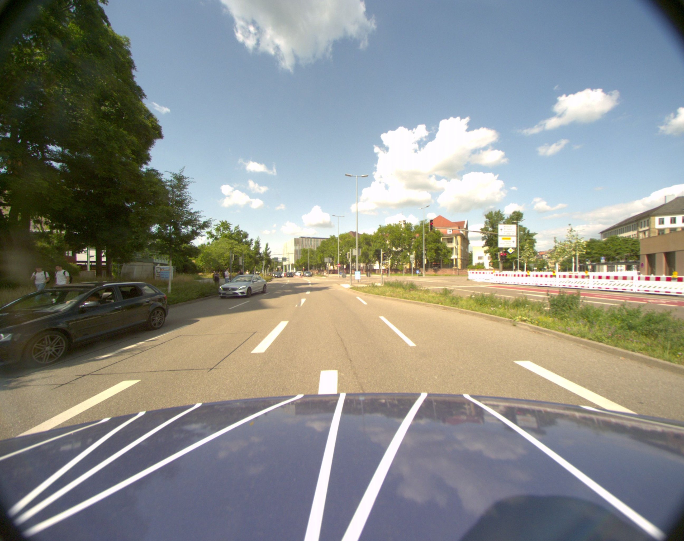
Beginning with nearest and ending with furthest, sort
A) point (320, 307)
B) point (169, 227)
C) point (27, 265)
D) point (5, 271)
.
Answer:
point (320, 307) < point (169, 227) < point (27, 265) < point (5, 271)

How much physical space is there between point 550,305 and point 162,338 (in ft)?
35.3

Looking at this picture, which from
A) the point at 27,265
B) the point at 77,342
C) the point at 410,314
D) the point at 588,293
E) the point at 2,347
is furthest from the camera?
the point at 27,265

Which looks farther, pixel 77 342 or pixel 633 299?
pixel 633 299

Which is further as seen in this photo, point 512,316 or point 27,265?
point 27,265

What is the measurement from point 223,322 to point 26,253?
61.3ft

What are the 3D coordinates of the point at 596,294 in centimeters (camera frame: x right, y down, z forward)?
(1438, 123, 1364)

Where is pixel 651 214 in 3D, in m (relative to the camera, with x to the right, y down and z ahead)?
(99.21, -18.84, 77.22)

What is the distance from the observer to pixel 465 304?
10281mm

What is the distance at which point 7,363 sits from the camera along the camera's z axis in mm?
3815

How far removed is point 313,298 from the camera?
14.5 m

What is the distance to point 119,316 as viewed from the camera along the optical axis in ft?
18.5

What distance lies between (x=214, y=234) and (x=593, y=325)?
68.8 m

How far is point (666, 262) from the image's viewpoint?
22613 mm

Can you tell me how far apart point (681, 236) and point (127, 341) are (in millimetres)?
37489

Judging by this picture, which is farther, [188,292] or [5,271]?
[5,271]

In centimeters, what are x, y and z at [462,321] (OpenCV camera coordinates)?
(361, 147, 725)

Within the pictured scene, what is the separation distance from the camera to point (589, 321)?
5674mm

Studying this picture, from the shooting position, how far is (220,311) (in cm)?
1051

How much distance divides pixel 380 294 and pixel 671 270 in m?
29.3

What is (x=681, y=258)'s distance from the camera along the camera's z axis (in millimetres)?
20343

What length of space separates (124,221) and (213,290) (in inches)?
324

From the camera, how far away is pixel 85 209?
1318 centimetres
